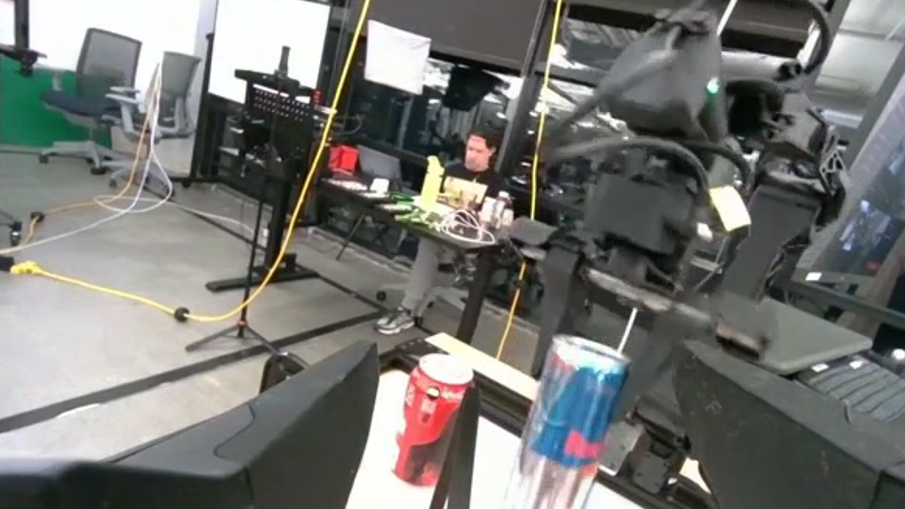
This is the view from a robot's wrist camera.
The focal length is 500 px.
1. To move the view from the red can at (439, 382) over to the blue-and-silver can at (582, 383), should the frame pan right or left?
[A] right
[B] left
[A]
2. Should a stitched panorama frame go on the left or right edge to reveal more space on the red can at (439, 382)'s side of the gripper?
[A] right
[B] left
[B]
